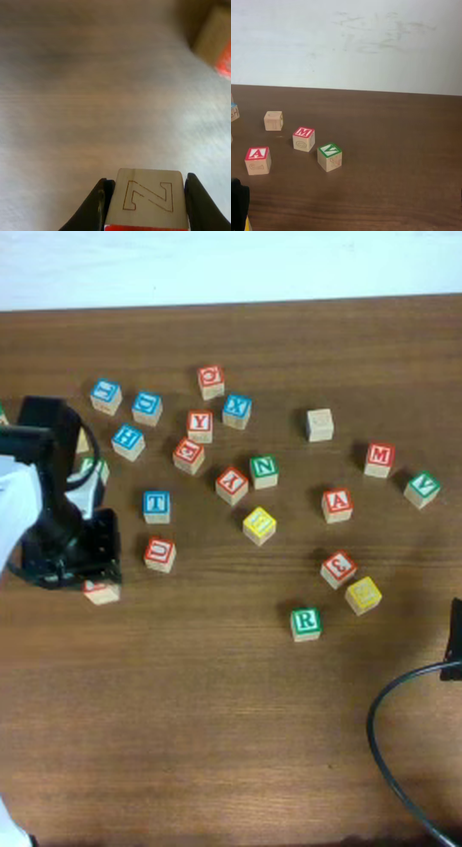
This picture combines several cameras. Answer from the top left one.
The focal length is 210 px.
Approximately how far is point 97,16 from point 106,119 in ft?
0.22

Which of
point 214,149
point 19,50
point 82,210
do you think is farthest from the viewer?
point 214,149

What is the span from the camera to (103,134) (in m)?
0.16

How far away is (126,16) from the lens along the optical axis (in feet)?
0.38

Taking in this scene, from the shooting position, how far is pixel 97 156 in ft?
0.56

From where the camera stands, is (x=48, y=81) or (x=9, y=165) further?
(x=9, y=165)

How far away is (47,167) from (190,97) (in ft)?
0.41

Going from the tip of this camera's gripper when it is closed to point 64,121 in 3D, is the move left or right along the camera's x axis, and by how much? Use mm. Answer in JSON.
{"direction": "left", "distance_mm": 46}

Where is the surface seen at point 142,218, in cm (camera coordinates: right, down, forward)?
(1.0, 3.6, 7.3)

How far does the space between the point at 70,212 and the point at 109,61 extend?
15.2cm

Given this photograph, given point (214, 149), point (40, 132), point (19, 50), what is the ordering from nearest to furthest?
1. point (19, 50)
2. point (40, 132)
3. point (214, 149)

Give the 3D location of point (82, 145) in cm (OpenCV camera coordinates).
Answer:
(-2.5, 2.3, 16.3)

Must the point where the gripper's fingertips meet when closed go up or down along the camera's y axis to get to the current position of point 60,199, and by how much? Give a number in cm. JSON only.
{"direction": "down", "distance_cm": 4.1}

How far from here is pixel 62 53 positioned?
125 millimetres

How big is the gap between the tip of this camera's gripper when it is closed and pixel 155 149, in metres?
0.08

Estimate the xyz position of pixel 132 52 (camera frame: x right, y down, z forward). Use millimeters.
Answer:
(11, -38, 128)

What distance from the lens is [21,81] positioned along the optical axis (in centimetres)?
13.3

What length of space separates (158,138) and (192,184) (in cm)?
8.7

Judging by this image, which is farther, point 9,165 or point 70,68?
point 9,165

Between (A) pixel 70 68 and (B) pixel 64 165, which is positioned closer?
(A) pixel 70 68

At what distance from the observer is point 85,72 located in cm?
13.3

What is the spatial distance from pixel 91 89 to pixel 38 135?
0.170 feet

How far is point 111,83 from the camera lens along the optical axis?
13.7 cm

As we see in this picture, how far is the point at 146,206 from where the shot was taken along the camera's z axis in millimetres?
77

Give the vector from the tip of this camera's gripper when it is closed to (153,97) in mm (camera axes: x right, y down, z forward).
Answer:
(16, -46, 51)

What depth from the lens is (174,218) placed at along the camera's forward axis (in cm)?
7.2

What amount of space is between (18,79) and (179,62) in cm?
10.0
